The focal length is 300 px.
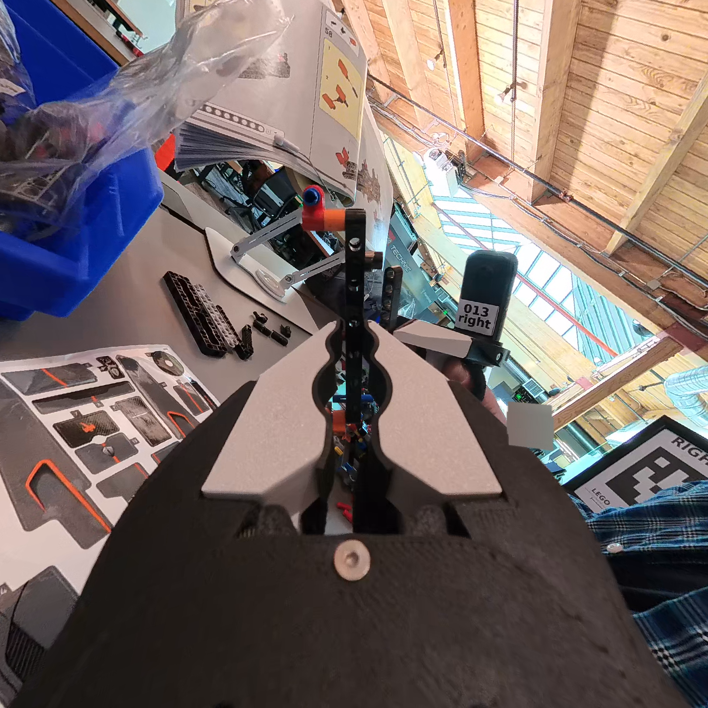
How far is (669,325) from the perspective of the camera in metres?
3.378

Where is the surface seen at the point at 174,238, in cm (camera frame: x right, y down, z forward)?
(-22.4, -14.4, 37.1)

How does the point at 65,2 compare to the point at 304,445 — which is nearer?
the point at 304,445

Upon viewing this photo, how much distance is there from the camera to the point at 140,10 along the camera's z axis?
12.437 feet

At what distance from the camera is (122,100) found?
12.6cm

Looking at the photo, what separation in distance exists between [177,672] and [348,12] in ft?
22.842

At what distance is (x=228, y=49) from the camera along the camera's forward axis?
139 mm

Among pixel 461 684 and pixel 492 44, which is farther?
pixel 492 44

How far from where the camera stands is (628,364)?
11.423 feet

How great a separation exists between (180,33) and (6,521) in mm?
211

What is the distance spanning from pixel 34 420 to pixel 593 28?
401.8 cm

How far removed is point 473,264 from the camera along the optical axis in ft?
0.932

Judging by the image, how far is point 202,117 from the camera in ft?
0.931

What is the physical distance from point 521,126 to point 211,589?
5.155m

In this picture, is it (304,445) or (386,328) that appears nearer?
(304,445)

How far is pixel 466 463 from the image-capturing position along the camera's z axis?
0.227ft

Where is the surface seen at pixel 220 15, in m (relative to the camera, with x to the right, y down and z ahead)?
(-0.063, -0.161, 0.141)
